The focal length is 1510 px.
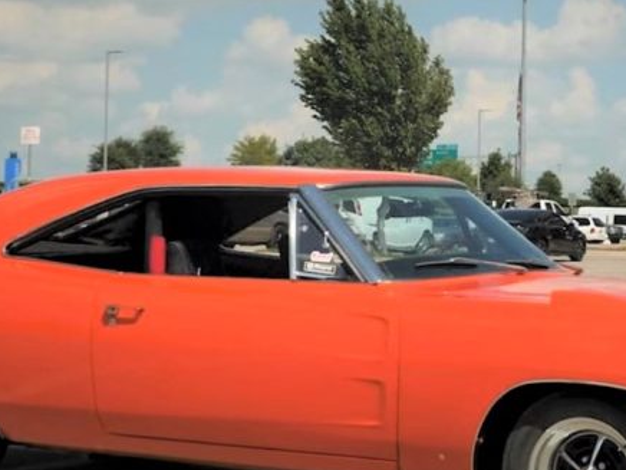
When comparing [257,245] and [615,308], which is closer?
[615,308]

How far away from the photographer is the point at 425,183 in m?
7.12

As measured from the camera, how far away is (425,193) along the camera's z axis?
7035mm

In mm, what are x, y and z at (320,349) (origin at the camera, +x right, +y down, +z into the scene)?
(33, 470, 6178)

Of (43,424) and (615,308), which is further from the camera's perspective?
(43,424)

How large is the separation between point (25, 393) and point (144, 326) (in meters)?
0.71

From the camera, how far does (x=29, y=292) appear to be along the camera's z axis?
6989mm

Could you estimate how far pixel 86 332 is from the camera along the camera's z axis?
22.1 feet

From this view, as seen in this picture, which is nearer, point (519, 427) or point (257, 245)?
point (519, 427)

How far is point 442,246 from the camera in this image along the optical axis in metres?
6.76

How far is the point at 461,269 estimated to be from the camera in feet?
21.6

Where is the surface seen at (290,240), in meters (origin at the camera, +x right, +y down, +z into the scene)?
(-0.10, 0.03, 6.64)

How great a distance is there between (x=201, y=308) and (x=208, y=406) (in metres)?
0.43

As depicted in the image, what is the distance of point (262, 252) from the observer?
7.13m

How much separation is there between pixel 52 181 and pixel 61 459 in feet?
5.53

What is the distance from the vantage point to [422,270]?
21.2 ft

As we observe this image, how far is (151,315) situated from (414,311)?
1.25m

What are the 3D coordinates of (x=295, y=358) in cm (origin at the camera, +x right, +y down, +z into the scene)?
(-7, 51, 622)

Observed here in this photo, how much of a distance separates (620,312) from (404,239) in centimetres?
124

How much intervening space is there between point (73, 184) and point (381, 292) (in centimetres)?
194

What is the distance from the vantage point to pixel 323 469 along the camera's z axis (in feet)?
20.2
